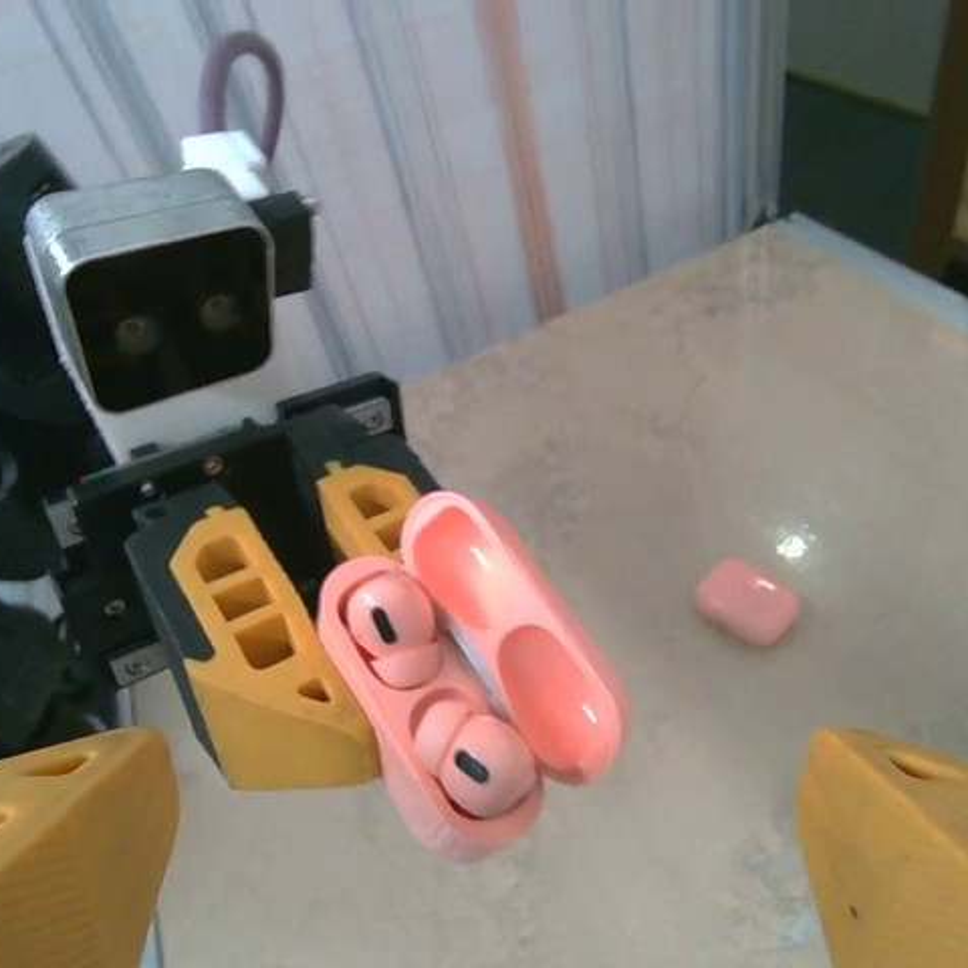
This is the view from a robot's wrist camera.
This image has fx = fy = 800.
> Question for the scene: gripper goes 2 cm ahead in its facing direction — is the charging case seen at (x=470, y=696) still beyond it?
yes
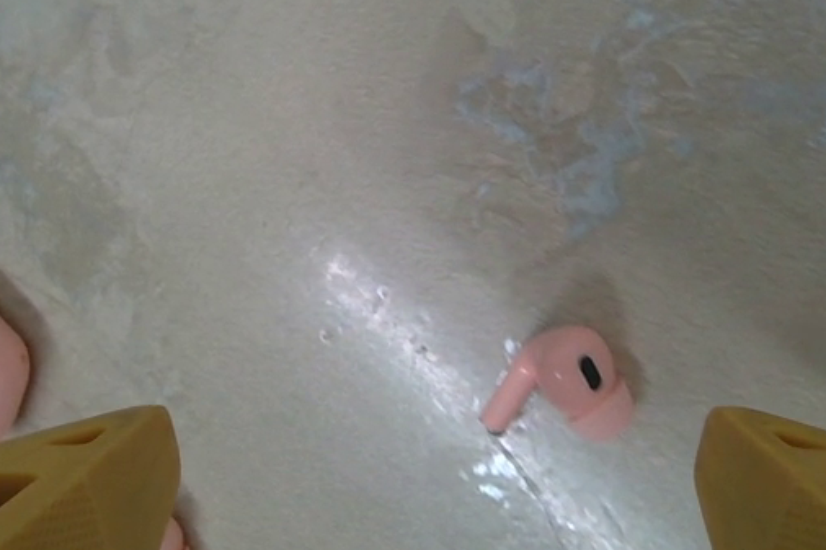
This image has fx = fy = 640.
> Question for the scene: gripper goes 1.2 cm ahead in its facing direction — is the earbud seen at (x=567, y=385) still beyond it?
yes
